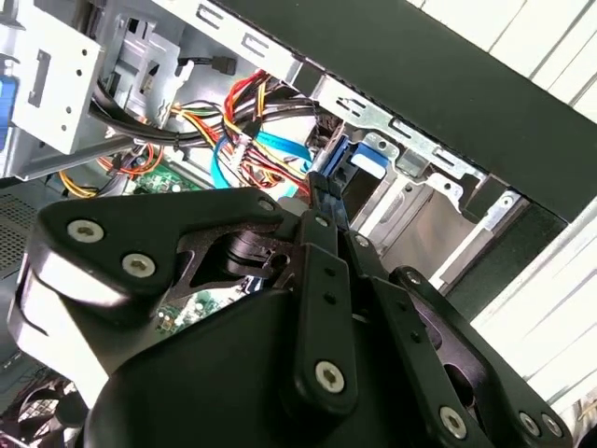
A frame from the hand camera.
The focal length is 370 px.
[request] Which of these two is further from the camera: the spot at pixel x=24, y=59, the spot at pixel x=253, y=347?
Options: the spot at pixel x=24, y=59 | the spot at pixel x=253, y=347
[reply] the spot at pixel x=24, y=59
[request] Under 0.1 m from the camera, the spot at pixel x=315, y=136?
Options: Yes | No
[reply] No
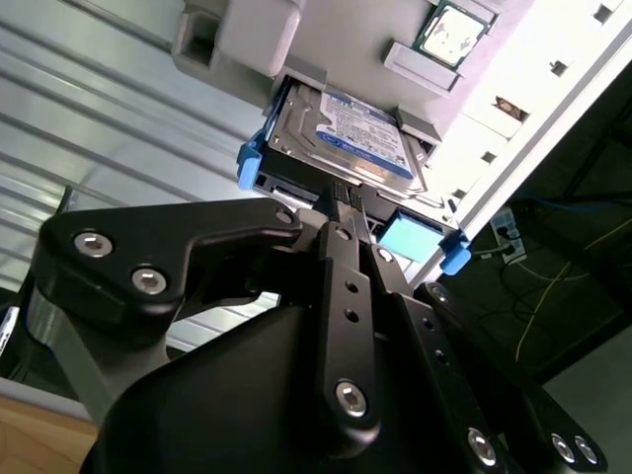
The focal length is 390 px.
[request] Which of these two is further from the camera: the spot at pixel x=357, y=423, the spot at pixel x=421, y=118?
Options: the spot at pixel x=421, y=118 | the spot at pixel x=357, y=423
[reply] the spot at pixel x=421, y=118
[request] Under 0.6 m from the camera, the spot at pixel x=522, y=203?
Options: No | Yes
[reply] No
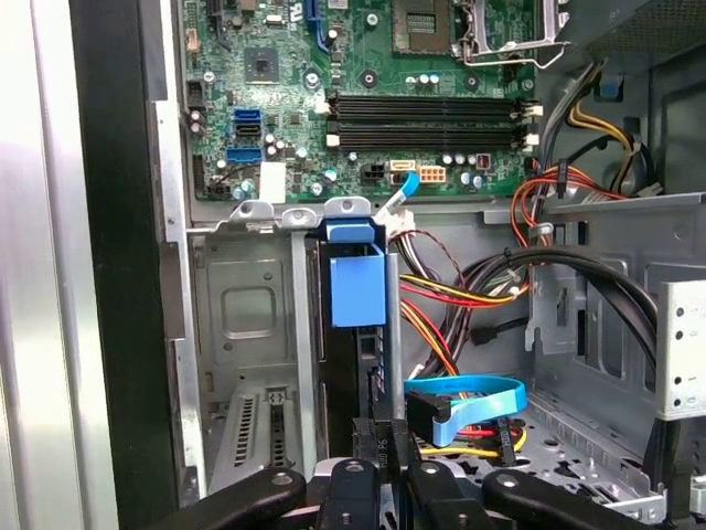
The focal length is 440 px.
[request] Which of these two is further from the camera: the spot at pixel x=567, y=250, the spot at pixel x=259, y=239?
Options: the spot at pixel x=259, y=239 | the spot at pixel x=567, y=250
[reply] the spot at pixel x=259, y=239
[request] Under 0.2 m from the camera, the spot at pixel x=83, y=199?
Options: No | Yes
[reply] No
